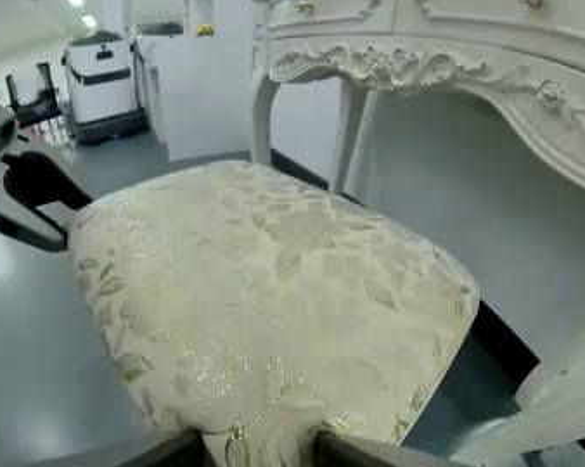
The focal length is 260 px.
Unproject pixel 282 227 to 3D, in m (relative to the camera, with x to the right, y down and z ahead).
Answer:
(-0.006, -0.004, 0.175)

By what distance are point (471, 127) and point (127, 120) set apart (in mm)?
2956

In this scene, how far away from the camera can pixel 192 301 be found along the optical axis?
0.415 feet

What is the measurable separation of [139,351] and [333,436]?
99 mm

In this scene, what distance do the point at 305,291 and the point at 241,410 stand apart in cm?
6.9

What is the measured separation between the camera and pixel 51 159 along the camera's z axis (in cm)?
21.5

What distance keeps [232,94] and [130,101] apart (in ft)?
4.946

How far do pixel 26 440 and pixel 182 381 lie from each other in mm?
726

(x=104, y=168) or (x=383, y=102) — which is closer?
(x=383, y=102)

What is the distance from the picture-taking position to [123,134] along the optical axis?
2.477m

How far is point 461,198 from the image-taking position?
72.9 cm

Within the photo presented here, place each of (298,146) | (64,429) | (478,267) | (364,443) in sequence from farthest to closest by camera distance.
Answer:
(298,146)
(478,267)
(64,429)
(364,443)

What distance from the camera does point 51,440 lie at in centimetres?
32.2

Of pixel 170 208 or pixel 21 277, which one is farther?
pixel 21 277

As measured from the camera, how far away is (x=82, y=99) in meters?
2.084

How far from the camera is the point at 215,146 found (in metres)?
1.945

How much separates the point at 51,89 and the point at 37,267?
266.7 cm

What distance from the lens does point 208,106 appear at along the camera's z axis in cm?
176.6

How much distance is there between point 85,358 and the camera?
510 mm

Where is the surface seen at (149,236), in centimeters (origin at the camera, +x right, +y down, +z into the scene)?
(-9.4, -0.2, 16.1)

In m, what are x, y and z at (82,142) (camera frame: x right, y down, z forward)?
(-2.171, -1.104, 2.333)

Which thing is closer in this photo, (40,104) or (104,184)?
(104,184)

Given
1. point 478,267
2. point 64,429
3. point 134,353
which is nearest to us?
point 134,353
